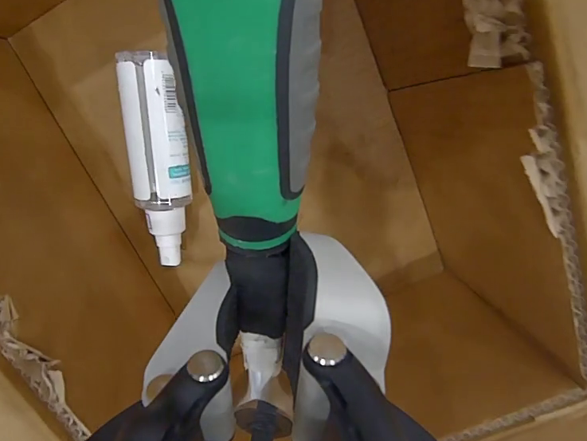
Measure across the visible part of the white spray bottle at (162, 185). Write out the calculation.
Actual size ≈ 14.6 cm
Edges: (144, 51), (173, 267)
Size in pixels = √((173 − 144)² + (267 − 51)²) = 218 px
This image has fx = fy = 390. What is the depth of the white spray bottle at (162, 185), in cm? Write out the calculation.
Depth = focal length × actual size / size in pixels = 390 × 14.6 / 218 = 26.1 cm
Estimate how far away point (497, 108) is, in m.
0.15
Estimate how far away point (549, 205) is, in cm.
14.3
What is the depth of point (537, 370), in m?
0.19
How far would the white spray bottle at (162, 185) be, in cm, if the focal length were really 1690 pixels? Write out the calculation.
Depth = focal length × actual size / size in pixels = 1690 × 14.6 / 218 = 113.2 cm
